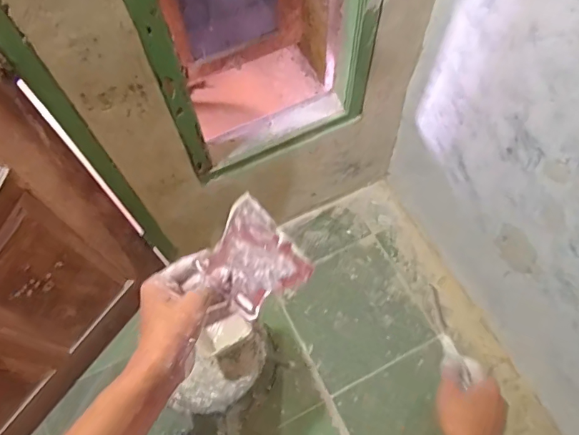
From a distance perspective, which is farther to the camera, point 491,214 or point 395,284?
point 395,284

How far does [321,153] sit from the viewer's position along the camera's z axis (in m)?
1.310

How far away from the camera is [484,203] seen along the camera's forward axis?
3.832 feet

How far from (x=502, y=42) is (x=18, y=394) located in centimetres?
143.5

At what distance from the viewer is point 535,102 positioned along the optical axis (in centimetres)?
86.5

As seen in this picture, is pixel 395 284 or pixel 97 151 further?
pixel 395 284

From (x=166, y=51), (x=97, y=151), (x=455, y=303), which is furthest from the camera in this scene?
(x=455, y=303)

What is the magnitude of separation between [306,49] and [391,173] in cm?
71.6

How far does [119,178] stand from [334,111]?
578 millimetres

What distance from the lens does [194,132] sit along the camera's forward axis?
1006 millimetres

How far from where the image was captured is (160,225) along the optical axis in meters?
1.208

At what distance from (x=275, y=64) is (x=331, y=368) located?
1.264m

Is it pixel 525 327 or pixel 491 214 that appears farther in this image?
pixel 525 327

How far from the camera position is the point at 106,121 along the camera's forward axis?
84.9 centimetres

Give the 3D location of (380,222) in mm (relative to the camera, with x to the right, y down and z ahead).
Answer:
(327, 17, 1622)

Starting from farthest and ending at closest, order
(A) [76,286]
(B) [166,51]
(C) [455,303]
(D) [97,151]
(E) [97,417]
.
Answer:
(C) [455,303]
(A) [76,286]
(D) [97,151]
(B) [166,51]
(E) [97,417]

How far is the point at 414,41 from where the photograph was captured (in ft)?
3.562

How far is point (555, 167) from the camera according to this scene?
903 millimetres

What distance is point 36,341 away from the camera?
1.145m

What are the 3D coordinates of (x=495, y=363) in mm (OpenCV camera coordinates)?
(655, 462, 1436)

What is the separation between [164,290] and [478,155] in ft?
2.987

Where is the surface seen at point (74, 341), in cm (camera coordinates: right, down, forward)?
(-61.1, 35.3, 128.6)

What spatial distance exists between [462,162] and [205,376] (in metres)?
0.809
